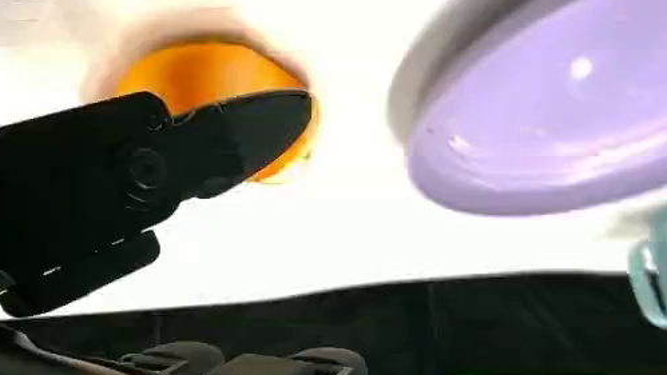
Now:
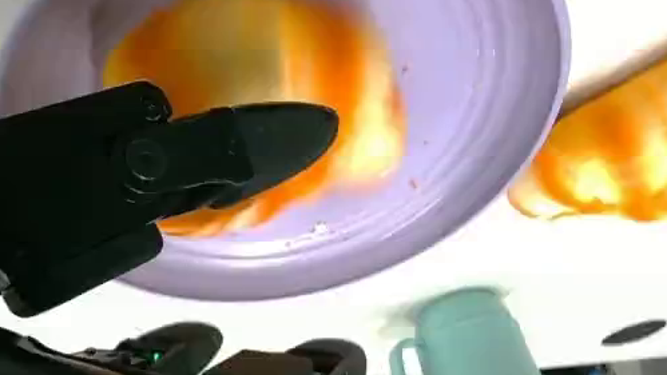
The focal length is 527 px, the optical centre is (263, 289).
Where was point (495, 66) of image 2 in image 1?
out of view
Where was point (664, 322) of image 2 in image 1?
out of view
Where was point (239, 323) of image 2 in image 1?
[486, 226]
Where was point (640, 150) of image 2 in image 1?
out of view
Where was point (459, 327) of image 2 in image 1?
out of view
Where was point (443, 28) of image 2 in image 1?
out of view
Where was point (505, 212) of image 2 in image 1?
out of view
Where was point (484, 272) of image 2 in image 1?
out of view
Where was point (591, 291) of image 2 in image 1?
out of view
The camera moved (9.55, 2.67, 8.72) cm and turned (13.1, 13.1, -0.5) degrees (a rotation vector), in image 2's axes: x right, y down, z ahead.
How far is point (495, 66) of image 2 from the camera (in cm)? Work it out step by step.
Same point in image 1: out of view, so can't triangulate
Depth by eye ~ 18.3 cm
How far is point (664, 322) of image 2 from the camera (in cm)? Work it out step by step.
Same point in image 1: out of view, so can't triangulate
Depth by eye ~ 49.1 cm
